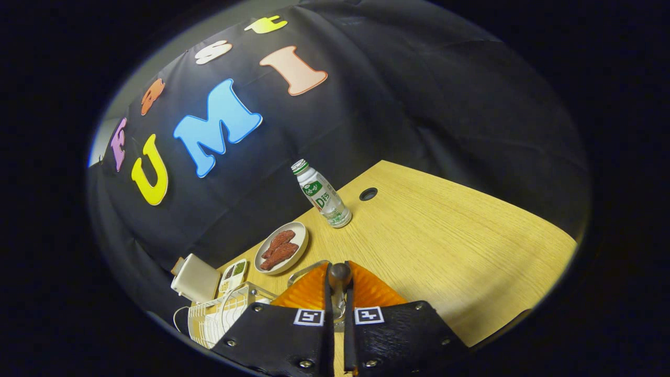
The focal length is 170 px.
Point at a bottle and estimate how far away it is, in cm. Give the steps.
Location: (323, 195)
Opposite edges: (310, 202), (331, 185)
Apparent span = √((331 - 310)² + (202 - 185)²) = 27 px
True span ≈ 5.7 cm
Distance = focal length × true span / apparent span = 170 × 5.7 / 27 = 35.9 cm
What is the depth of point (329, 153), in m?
0.577
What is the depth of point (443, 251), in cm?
19.2
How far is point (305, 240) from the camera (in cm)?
38.2
